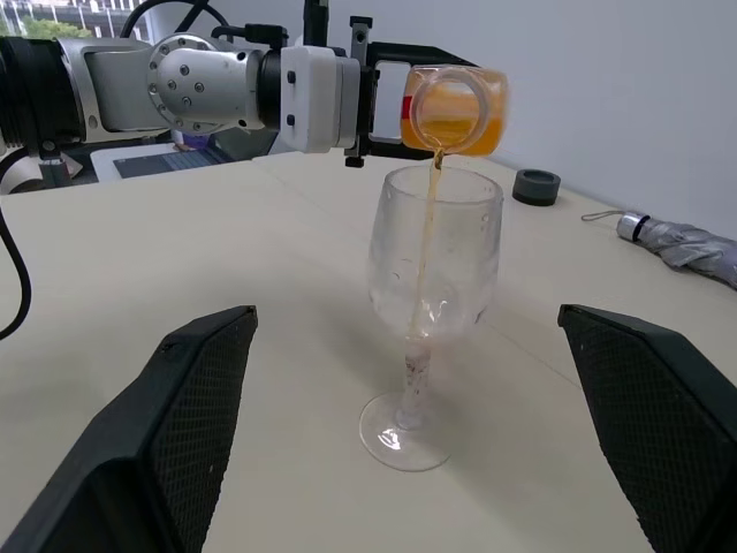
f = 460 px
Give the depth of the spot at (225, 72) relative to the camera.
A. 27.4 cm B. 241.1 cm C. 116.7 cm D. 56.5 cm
A
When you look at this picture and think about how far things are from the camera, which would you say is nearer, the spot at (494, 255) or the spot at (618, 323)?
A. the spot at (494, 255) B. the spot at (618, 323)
B
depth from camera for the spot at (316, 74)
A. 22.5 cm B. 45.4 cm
A
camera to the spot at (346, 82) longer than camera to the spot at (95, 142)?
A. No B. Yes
A
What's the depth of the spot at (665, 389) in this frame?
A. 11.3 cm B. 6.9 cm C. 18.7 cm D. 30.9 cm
B
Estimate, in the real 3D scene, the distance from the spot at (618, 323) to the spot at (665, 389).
1.6 cm
